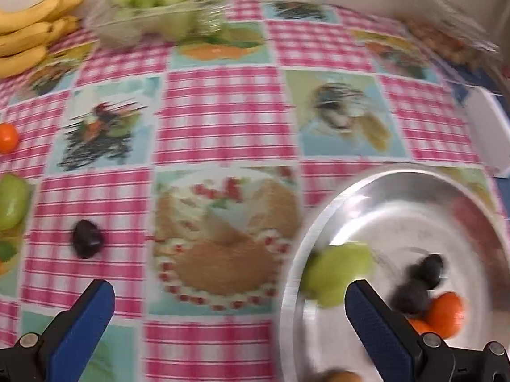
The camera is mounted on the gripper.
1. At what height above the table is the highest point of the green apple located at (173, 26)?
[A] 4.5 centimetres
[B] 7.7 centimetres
A
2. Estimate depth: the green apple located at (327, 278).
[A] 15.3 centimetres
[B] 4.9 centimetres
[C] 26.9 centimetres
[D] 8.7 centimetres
A
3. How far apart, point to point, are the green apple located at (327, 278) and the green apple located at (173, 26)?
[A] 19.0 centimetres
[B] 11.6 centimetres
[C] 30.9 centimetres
C
